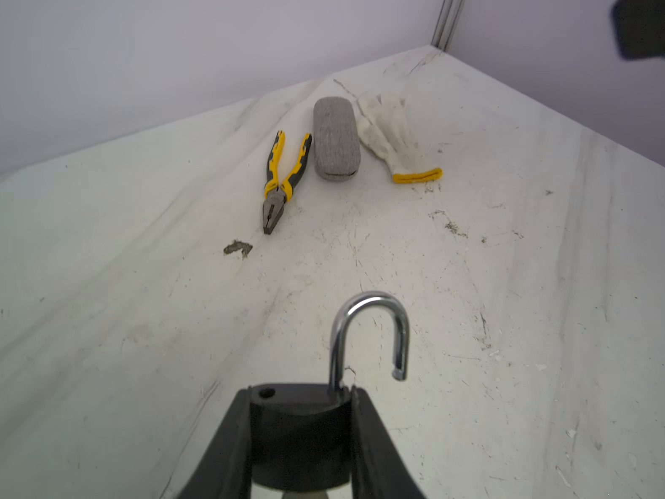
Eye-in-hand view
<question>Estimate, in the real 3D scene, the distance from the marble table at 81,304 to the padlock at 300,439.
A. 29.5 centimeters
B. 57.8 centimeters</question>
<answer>A.</answer>
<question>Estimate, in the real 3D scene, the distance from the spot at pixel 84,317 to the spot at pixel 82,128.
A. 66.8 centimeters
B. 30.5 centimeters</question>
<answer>B.</answer>
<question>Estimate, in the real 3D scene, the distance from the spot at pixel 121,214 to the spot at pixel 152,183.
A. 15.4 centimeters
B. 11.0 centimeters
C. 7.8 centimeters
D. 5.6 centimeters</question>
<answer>D.</answer>
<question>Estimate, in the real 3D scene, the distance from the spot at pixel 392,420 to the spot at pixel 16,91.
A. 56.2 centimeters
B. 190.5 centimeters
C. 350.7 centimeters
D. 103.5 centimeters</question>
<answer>A.</answer>
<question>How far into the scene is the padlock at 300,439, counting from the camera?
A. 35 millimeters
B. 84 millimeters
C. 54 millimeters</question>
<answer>B.</answer>
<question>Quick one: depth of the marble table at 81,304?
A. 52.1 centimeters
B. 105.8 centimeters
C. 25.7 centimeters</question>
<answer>C.</answer>
